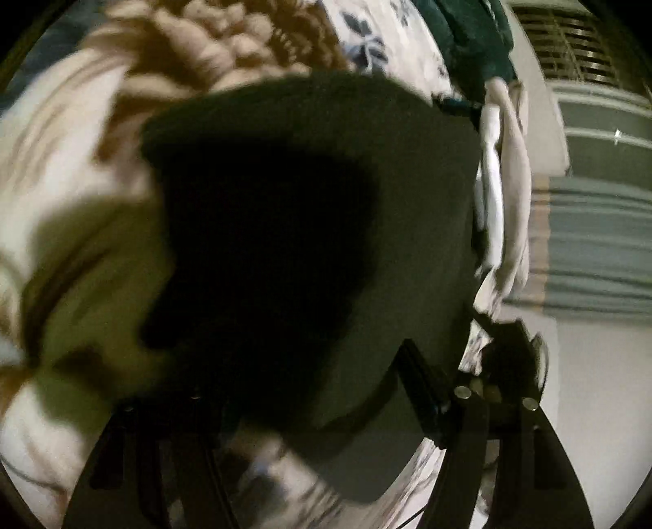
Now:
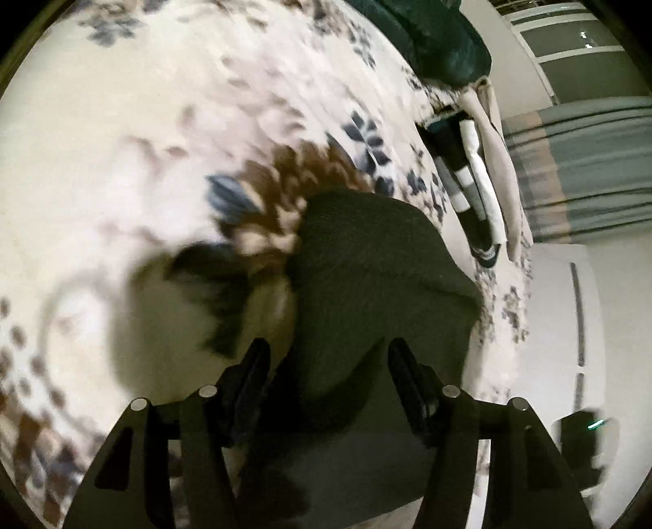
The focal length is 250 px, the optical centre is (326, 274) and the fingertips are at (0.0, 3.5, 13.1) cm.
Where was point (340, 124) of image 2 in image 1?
[341, 10]
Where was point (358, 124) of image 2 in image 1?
[364, 28]
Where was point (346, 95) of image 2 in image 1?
[362, 8]
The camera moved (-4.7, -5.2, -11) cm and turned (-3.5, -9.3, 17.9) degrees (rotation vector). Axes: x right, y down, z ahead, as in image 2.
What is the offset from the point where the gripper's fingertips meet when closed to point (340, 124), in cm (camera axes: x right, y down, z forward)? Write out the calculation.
In image 1: (341, 10)
Lens distortion: too large to triangulate
Depth by eye ≈ 20.0 cm
Right of the camera ≈ 1.3 cm
Down from the camera ≈ -13.8 cm
Offset = (right, down, depth) - fingertips = (1.3, -13.8, 20.0) - (0.0, 3.5, 13.1) = (1.3, -17.3, 6.9) cm
Between the fingers? no
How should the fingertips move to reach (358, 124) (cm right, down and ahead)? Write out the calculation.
In image 1: (364, 28)
Lens distortion: too large to triangulate
Depth by eye ≈ 21.9 cm
Right of the camera ≈ 3.3 cm
Down from the camera ≈ -15.3 cm
Offset = (right, down, depth) - fingertips = (3.3, -15.3, 21.9) - (0.0, 3.5, 13.1) = (3.3, -18.8, 8.8) cm
Between the fingers? no
